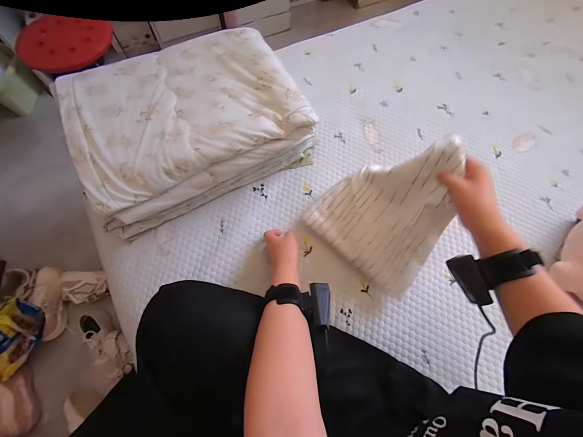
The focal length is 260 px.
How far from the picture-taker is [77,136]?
0.482 metres

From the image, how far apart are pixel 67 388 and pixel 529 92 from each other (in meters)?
1.709

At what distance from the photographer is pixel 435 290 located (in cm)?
55.1

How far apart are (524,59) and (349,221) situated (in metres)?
0.790

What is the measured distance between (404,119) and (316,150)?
25.5 cm

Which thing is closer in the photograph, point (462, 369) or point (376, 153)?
point (462, 369)

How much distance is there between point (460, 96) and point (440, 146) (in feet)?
1.448

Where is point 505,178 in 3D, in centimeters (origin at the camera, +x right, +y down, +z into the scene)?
(52.1, -9.7, 64.0)

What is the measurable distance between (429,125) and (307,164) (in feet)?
1.116

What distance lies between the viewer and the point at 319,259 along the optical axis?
1.860 ft

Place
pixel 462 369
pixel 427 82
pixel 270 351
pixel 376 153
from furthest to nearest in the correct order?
pixel 427 82 > pixel 376 153 > pixel 462 369 > pixel 270 351

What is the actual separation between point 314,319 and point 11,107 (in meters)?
1.654

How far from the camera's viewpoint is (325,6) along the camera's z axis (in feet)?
5.086

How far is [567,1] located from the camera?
0.877 m

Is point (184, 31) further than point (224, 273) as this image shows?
Yes

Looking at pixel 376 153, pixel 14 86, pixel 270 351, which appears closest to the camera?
pixel 270 351

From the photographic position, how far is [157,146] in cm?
47.2

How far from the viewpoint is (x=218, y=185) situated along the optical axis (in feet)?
1.900

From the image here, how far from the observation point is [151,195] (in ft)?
1.587

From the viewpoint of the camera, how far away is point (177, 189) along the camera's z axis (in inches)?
19.73

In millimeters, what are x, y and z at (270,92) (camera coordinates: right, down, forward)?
(-40, -241, 504)

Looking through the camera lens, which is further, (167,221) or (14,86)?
(14,86)

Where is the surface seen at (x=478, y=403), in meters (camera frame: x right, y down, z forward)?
(0.192, 0.191, 0.270)
